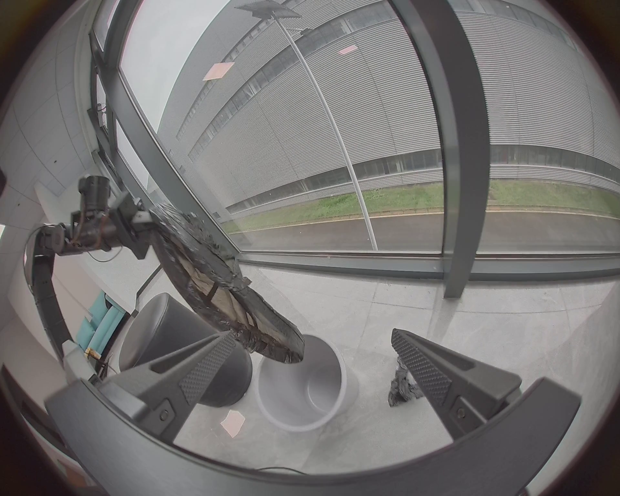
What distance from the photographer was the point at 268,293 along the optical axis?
3.027 ft

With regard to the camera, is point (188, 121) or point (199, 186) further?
point (199, 186)

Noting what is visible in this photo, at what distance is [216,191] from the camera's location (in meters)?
0.907

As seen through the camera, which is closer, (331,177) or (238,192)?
(331,177)

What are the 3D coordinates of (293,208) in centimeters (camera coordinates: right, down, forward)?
(-7.7, -18.4, 75.0)

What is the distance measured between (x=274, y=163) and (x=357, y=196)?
1.140ft

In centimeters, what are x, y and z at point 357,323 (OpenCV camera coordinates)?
(17.6, 27.9, 58.2)

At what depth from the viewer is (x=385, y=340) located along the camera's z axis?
0.490 m

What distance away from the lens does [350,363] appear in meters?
0.485

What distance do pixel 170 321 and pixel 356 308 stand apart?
64.9cm

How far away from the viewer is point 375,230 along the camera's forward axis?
0.639m

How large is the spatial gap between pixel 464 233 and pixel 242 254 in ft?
4.487

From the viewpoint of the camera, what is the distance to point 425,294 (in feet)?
1.735

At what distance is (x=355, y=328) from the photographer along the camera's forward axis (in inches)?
22.43

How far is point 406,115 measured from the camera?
317 mm

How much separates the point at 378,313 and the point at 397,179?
0.466m

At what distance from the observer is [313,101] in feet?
1.270

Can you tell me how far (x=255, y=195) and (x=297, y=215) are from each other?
24.1 centimetres

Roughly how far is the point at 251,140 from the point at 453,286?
2.920 feet

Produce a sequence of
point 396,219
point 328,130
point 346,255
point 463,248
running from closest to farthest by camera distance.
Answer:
point 463,248, point 328,130, point 396,219, point 346,255

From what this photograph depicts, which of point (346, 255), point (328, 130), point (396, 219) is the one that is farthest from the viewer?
point (346, 255)

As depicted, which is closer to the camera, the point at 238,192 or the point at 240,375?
the point at 240,375

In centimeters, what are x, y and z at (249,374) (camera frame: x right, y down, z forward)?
(-24.9, 51.6, 56.8)
